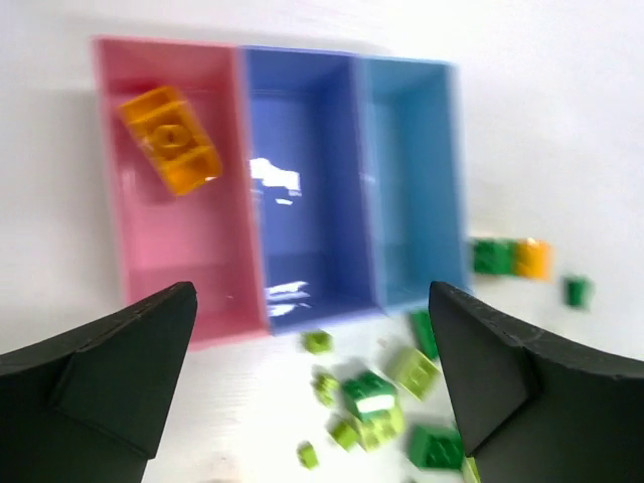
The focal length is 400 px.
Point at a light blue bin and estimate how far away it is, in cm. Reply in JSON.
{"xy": [415, 185], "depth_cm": 32.7}
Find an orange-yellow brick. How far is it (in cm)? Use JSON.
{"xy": [533, 254], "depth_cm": 31.7}
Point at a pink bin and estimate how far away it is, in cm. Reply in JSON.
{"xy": [195, 236], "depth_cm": 27.8}
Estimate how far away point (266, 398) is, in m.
0.302
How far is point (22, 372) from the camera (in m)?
0.068
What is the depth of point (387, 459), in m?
0.342
